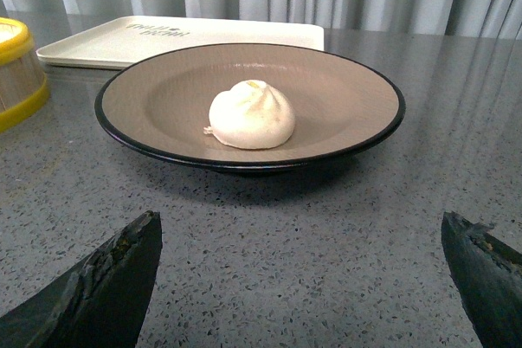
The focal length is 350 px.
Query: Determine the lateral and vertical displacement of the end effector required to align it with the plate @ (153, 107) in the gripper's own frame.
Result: Left: 9.2 cm, down: 3.5 cm.
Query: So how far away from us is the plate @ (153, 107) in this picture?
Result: 25.7 cm.
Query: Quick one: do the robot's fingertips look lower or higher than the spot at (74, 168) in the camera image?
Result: Lower.
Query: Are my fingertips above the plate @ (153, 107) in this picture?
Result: No.
